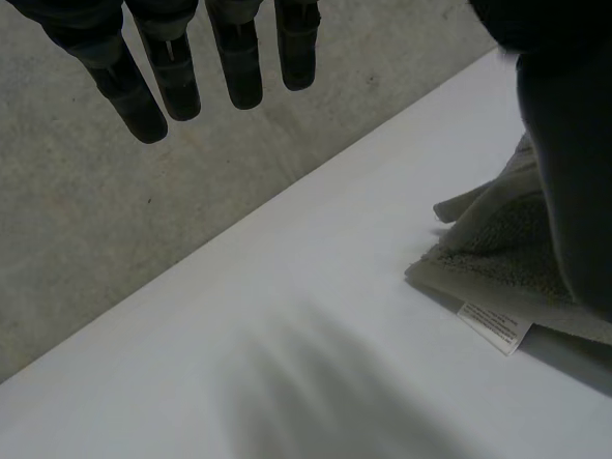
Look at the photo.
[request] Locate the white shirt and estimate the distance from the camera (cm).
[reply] This photo doesn't show any white shirt.
[request] Is there a small white printed label in view?
[reply] Yes
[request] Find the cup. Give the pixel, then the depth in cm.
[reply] I don't see the cup anywhere in the frame.
[request] Depth estimate for the spot at pixel [224, 242], please. Tell me briefly.
[reply] Close to 59.1 cm.
